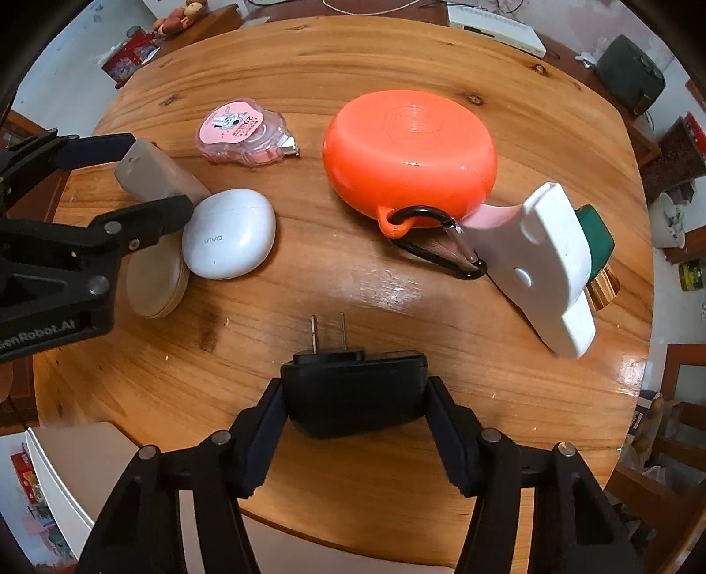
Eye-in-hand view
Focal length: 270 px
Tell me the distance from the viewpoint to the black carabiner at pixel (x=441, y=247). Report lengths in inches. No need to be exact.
About 5 inches.
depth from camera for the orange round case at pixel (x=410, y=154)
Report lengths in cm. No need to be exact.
About 8 centimetres.
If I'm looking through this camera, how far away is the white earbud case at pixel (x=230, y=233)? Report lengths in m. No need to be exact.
About 0.11 metres.
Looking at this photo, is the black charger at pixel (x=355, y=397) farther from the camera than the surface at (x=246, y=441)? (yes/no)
Yes.
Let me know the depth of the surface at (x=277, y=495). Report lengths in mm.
About 124 millimetres.
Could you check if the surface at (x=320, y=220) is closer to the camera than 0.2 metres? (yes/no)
Yes.
